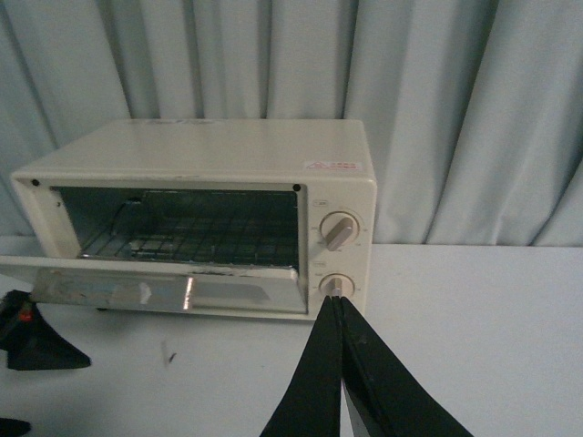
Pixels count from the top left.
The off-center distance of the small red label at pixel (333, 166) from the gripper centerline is three centimetres to the right.
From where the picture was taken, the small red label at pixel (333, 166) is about thirty-five centimetres away.
